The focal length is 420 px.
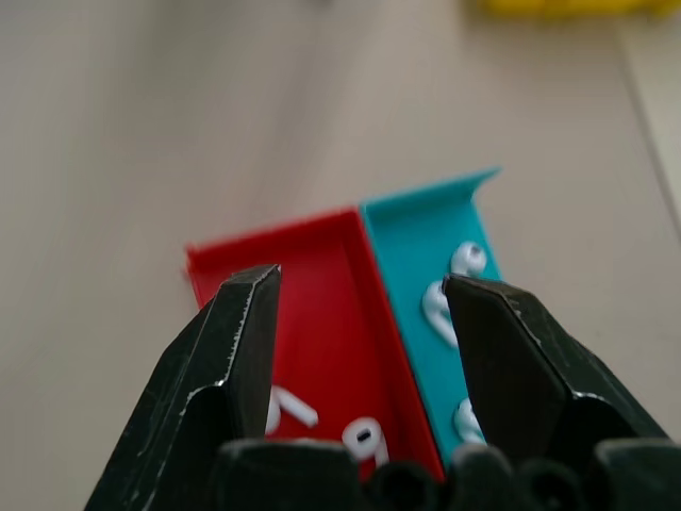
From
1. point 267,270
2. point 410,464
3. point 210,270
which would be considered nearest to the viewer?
point 410,464

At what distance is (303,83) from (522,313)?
0.561 ft

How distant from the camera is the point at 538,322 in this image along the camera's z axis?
0.071 metres

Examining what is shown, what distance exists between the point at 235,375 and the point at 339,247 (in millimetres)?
127

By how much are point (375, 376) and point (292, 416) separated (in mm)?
39

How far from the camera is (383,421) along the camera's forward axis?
0.586ft

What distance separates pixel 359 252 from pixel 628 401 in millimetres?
123

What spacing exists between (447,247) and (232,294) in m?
0.142

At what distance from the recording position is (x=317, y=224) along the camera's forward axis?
181mm

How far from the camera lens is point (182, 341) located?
0.068 m

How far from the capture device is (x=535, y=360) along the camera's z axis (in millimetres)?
65

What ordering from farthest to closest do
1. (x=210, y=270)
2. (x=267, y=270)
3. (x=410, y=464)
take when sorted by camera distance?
(x=210, y=270) > (x=267, y=270) > (x=410, y=464)

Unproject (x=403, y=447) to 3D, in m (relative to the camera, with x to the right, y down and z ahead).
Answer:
(0.028, 0.081, 0.177)

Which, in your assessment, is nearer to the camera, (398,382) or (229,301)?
(229,301)

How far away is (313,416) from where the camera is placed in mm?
168

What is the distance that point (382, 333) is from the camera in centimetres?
17.9

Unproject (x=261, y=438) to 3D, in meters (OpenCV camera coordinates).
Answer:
(-0.013, 0.032, 0.074)

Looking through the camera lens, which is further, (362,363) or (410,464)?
(362,363)

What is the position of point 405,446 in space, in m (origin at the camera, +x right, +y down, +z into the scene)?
(0.029, 0.081, 0.177)

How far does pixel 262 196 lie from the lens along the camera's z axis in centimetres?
18.7

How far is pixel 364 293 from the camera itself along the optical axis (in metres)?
0.181

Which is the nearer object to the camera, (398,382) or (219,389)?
(219,389)

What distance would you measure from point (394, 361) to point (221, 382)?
0.127 meters
